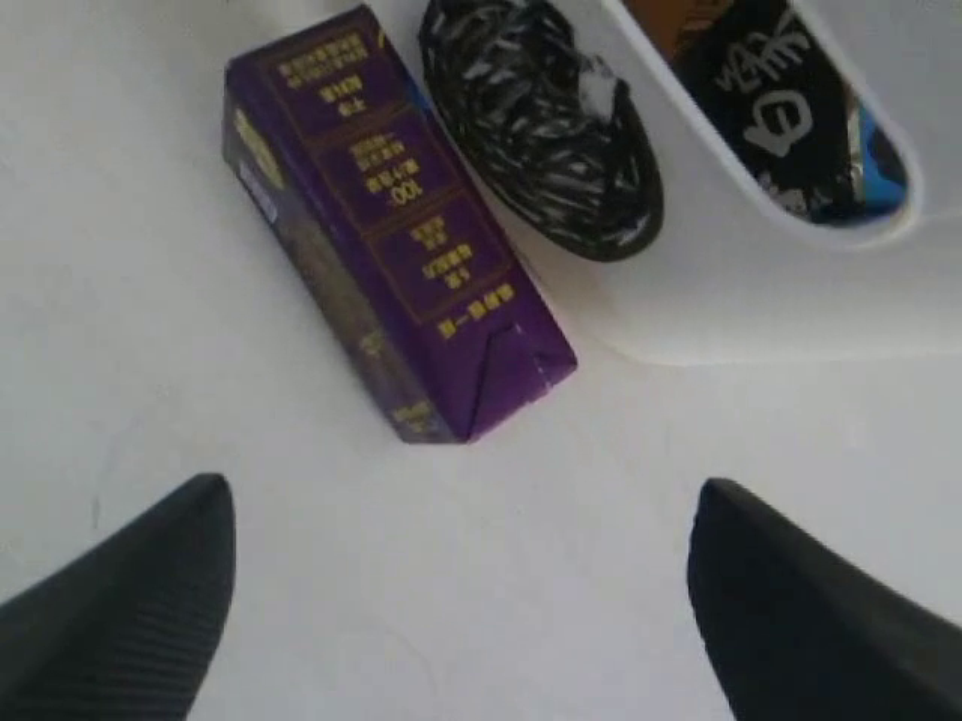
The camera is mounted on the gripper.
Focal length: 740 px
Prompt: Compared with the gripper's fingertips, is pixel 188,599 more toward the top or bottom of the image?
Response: Pixel 188,599 is nearer the bottom of the image than the gripper's fingertips.

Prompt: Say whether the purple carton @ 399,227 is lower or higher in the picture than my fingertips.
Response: The purple carton @ 399,227 is higher in the picture.

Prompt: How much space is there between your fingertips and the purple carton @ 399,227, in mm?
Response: The purple carton @ 399,227 is 62 mm away.

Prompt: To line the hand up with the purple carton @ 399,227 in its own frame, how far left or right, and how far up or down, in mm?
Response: You'd move 15 mm left and 39 mm up.

